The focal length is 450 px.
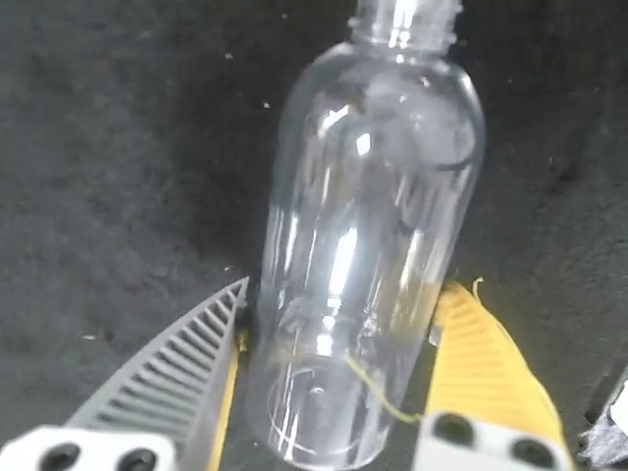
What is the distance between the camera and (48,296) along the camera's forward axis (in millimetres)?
130

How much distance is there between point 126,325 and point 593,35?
0.15 m

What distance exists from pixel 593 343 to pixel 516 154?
0.260ft

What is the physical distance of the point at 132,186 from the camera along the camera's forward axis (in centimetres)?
11.7

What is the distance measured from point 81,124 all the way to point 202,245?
0.04m

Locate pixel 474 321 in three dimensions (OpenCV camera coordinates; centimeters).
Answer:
(4.2, 2.2, 10.9)

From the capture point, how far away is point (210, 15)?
10.1cm

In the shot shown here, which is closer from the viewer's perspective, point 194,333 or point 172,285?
point 194,333

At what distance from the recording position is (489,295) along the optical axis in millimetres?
142

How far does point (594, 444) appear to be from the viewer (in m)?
0.17

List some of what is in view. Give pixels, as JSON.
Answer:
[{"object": "clear open-necked bottle", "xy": [368, 227]}]

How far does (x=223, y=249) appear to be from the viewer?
0.13m

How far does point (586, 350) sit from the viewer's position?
0.506 ft

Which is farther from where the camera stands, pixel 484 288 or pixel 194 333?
pixel 484 288

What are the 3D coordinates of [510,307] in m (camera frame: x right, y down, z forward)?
(0.067, 0.025, 0.144)

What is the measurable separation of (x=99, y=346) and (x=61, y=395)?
1.01 inches

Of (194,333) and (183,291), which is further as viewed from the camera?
(183,291)

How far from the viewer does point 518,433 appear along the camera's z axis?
7.6cm
